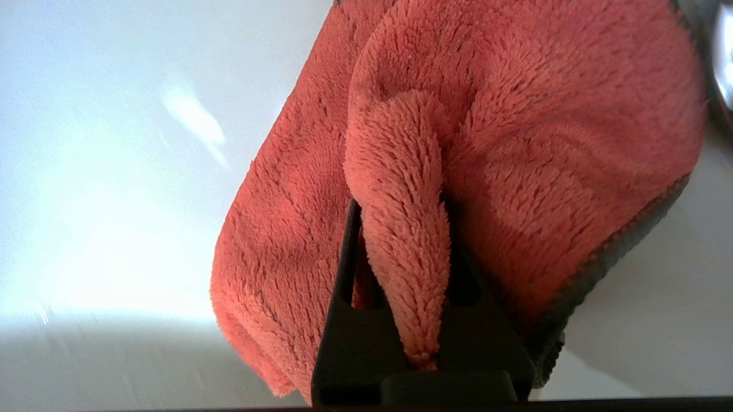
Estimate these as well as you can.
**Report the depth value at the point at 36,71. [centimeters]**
Somewhere near 15.3 centimeters.

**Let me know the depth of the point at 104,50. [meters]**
Roughly 0.150 meters.

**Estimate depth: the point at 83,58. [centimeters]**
Maybe 15.1 centimeters.

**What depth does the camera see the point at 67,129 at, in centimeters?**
Depth: 16.1 centimeters.

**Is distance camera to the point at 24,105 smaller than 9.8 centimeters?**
no

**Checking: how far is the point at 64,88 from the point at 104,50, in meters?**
I get 0.026 meters.

